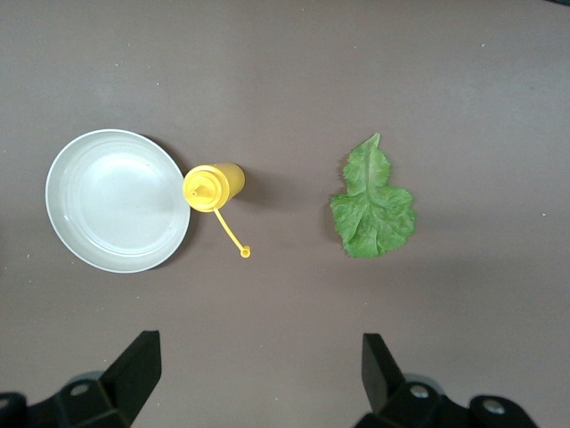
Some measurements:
After turning this image a quarter turn clockwise, is the green lettuce leaf below or above the yellow squeeze bottle located at (210,185)?
1) above 2) below
2)
If this photo were mirrored by mistake, on which side of the green lettuce leaf would the yellow squeeze bottle located at (210,185) appear, left or right?
1) right 2) left
1)
